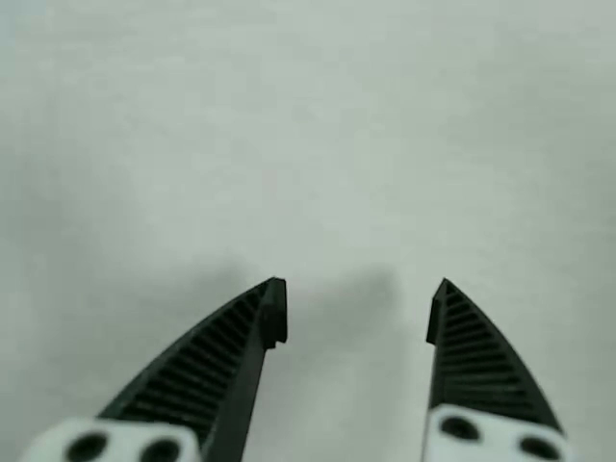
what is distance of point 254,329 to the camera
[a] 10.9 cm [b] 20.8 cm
[a] 10.9 cm
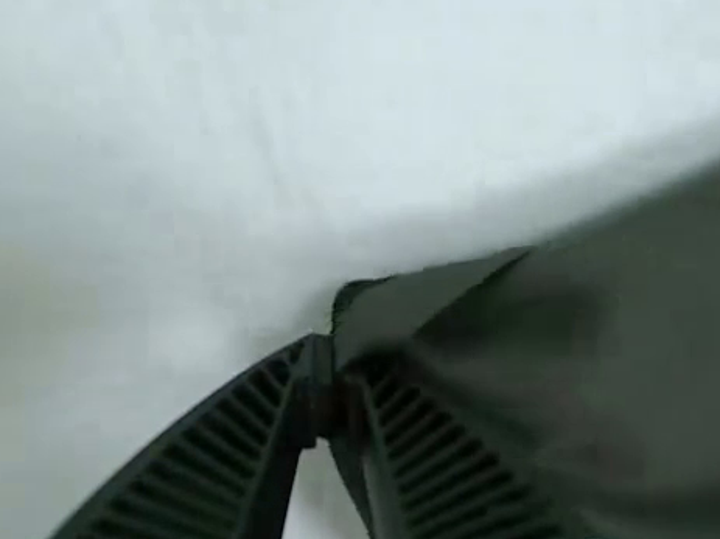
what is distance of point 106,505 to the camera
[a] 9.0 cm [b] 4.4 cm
[a] 9.0 cm
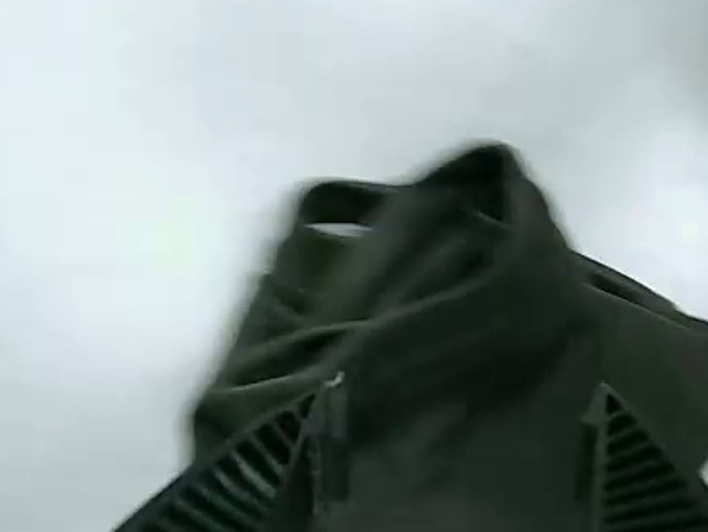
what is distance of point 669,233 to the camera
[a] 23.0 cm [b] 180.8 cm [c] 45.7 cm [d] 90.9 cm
[a] 23.0 cm
